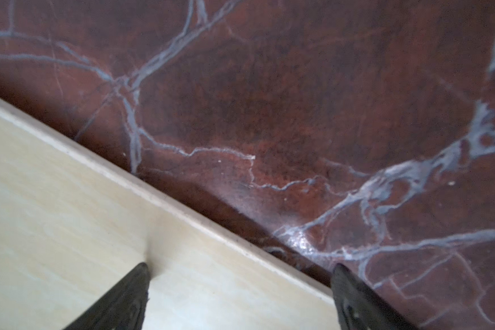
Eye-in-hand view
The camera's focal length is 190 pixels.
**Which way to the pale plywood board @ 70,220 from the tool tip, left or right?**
Left

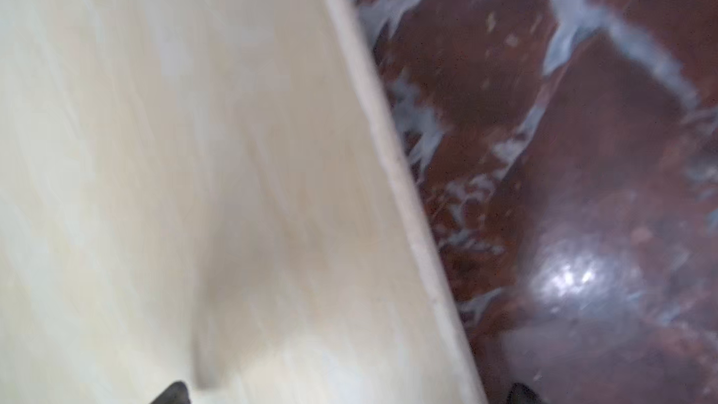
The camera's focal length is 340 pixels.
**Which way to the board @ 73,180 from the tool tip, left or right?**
Left

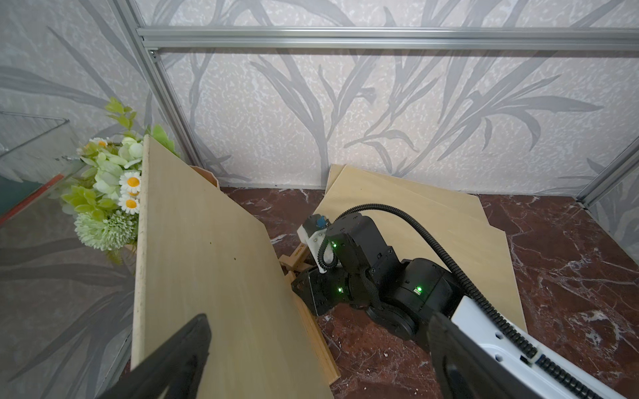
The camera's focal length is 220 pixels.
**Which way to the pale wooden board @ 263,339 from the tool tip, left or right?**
Left

